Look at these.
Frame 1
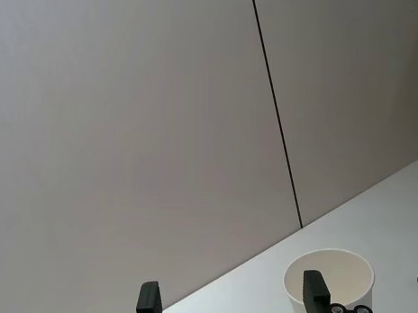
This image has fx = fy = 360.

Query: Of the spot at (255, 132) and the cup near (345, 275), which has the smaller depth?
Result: The cup near (345, 275) is nearer.
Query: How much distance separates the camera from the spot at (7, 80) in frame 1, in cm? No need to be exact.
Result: Roughly 41 centimetres.
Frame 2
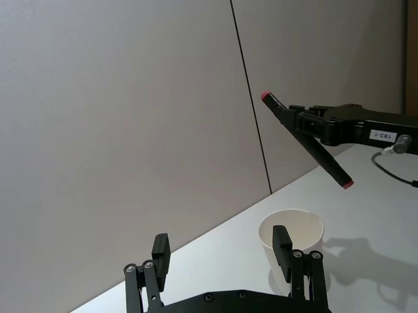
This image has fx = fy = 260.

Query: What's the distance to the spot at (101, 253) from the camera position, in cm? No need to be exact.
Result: 50 centimetres, roughly.
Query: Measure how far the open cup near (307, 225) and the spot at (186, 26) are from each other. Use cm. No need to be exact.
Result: About 40 centimetres, straight-line.
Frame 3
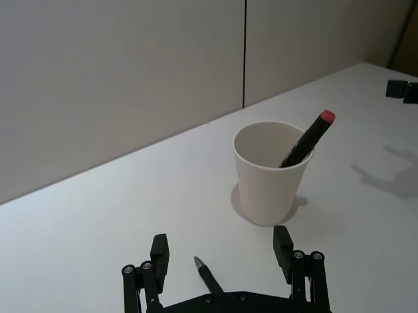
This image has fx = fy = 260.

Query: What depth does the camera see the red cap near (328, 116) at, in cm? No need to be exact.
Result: Approximately 27 centimetres.
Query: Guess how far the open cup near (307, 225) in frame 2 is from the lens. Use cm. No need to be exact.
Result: Depth: 38 centimetres.
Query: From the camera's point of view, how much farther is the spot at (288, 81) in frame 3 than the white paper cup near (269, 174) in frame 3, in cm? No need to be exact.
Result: The spot at (288, 81) in frame 3 is 35 centimetres farther back.
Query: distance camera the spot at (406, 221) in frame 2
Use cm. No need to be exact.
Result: Its depth is about 47 centimetres.
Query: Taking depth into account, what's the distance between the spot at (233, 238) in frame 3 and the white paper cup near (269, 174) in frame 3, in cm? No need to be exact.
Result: 11 centimetres or so.
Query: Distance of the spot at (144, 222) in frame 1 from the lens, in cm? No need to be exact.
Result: That's 53 centimetres.
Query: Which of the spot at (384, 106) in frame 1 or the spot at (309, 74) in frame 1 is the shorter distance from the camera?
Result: It looks like the spot at (309, 74) in frame 1 is nearer.
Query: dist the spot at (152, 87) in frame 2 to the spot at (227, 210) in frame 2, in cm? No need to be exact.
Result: It's about 34 centimetres.
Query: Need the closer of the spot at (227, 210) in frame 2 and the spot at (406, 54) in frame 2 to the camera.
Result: The spot at (227, 210) in frame 2, by the look of it.
